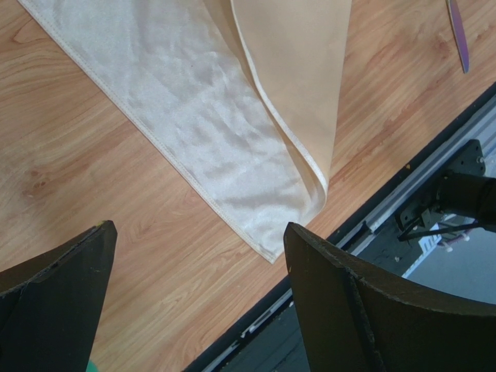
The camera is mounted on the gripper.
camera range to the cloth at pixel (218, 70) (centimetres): 34.5
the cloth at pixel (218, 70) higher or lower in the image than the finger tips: higher
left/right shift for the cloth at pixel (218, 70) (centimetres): 1.6 to the right
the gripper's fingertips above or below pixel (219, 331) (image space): above
